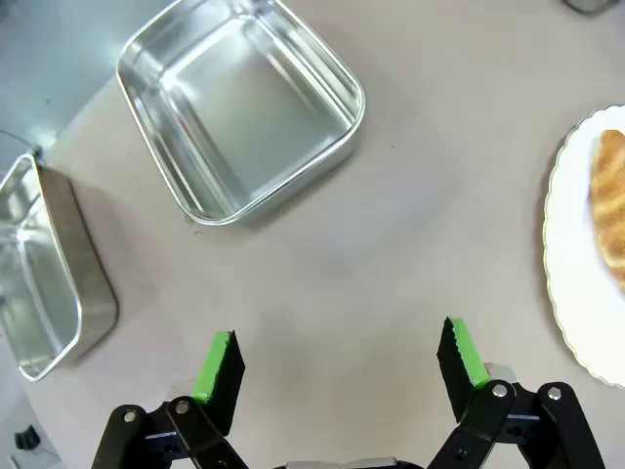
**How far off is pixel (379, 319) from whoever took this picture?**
Close to 9.0 inches.

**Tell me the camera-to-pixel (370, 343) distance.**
9.0 inches, roughly.

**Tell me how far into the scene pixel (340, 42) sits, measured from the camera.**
9.8 inches.

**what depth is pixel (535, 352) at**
Around 8.1 inches.

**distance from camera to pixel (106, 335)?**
I'd say 10.5 inches.

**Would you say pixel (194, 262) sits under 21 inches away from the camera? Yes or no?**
yes

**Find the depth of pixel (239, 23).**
10.2 inches.

